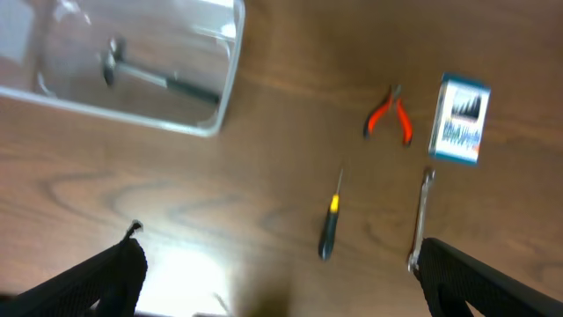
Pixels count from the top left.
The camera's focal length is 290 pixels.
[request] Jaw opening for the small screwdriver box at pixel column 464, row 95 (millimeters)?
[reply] Somewhere near 80mm.
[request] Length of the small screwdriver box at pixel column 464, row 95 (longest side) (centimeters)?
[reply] Approximately 13.9cm.
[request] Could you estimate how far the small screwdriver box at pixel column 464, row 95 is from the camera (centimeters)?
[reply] Roughly 47.1cm.
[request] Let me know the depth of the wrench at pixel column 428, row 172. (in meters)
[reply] I'd say 0.481m.
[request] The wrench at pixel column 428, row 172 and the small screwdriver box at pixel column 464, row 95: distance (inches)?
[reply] Around 5.5in.
